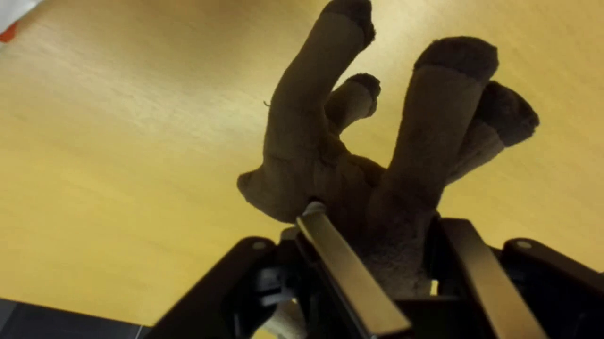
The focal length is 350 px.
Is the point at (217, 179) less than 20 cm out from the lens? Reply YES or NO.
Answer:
NO
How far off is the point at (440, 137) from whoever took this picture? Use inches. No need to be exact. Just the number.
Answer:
5
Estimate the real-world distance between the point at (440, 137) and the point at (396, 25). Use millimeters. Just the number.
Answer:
233
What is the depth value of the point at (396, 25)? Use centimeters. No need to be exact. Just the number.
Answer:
31
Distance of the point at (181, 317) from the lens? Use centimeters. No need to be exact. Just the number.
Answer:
8
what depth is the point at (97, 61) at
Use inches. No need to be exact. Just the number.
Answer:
13
